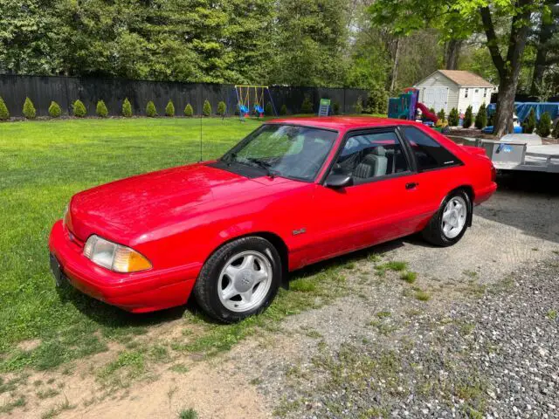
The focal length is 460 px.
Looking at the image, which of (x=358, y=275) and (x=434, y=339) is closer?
(x=434, y=339)

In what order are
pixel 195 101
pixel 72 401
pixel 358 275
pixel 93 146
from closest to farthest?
pixel 72 401
pixel 358 275
pixel 93 146
pixel 195 101

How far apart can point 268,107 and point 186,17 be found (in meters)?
8.15

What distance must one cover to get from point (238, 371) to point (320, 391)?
1.74ft

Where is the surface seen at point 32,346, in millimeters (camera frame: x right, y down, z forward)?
(-1669, 924, 3098)

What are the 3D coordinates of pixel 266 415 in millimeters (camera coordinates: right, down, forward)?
(-69, 1125, 2506)

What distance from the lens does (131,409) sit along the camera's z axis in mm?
2525

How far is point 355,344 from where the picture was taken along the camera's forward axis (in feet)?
10.5

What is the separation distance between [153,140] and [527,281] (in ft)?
42.2

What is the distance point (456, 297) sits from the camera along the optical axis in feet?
13.0

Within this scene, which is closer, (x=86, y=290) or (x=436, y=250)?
(x=86, y=290)

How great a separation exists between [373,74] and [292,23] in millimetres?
12072

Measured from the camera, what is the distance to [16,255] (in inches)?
178

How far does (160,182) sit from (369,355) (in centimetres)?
226

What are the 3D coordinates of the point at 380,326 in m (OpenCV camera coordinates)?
(0.76, 0.88, 3.45)

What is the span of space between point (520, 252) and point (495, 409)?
2968 mm

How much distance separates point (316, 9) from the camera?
34656mm

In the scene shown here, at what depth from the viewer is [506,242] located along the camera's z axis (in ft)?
17.8

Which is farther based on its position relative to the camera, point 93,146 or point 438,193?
point 93,146

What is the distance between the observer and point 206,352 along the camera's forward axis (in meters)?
3.08

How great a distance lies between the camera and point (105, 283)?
295 cm

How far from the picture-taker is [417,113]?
91.4 ft

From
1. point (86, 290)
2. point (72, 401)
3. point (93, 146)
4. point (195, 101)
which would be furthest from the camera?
point (195, 101)
